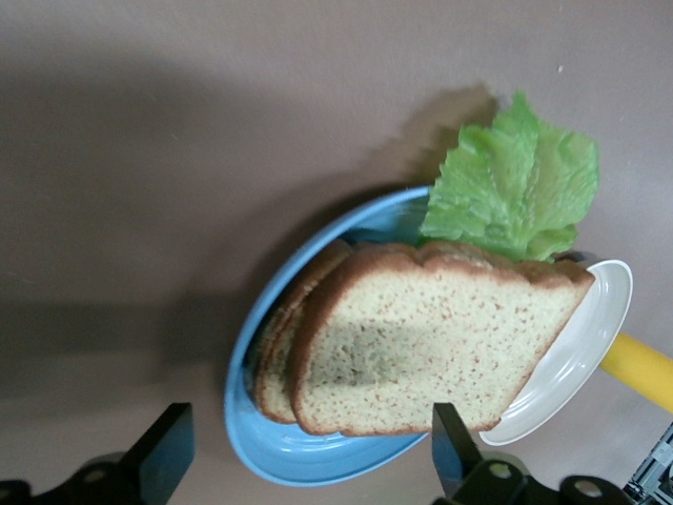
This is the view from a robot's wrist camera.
hey which is further back, the beige plate at (590, 337) or the blue plate at (270, 447)
Answer: beige plate
I'm trying to figure out if the spot at (156, 33) or the top bread slice at (432, 341) is closer to the camera. Which?
Answer: spot at (156, 33)
In terms of depth, which comes first from the camera: the spot at (358, 67) or the green lettuce leaf at (516, 189)?
Answer: spot at (358, 67)
How do the spot at (491, 264) and the spot at (172, 122) compare, which is closer to the camera?
Answer: spot at (172, 122)
So how far away from us is the spot at (111, 71) in this picture in cm? Just the number.
Answer: 12.9
Depth estimate for the spot at (162, 55), please. (Unit: cm) Just the number.
Answer: 13.4
how far is it the green lettuce leaf at (516, 189) to the top bread slice at (432, 341)
(Unit: cm) Just the number.
Answer: 8.8
What is the distance between the camera and the spot at (225, 186) in cm? Just the number.
Answer: 16.5
